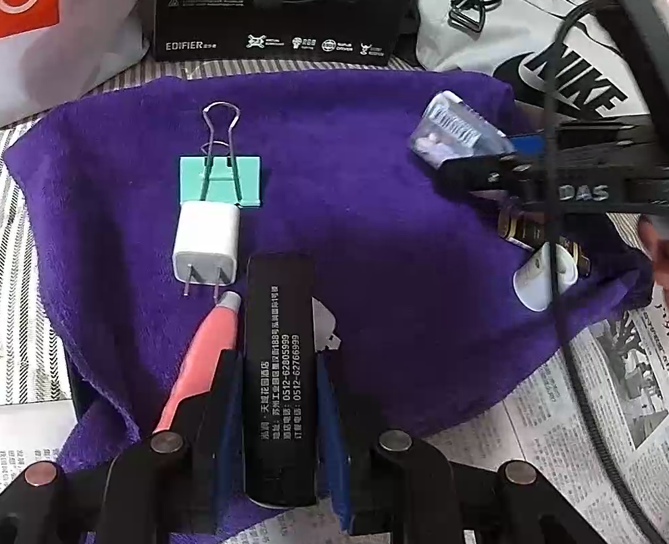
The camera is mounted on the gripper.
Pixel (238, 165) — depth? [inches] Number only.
7.9
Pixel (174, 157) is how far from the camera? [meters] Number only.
0.212
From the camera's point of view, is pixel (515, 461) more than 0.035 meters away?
Yes.
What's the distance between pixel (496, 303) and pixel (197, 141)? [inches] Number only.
7.6
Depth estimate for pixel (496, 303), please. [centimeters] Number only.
22.1
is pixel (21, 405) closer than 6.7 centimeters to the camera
No.
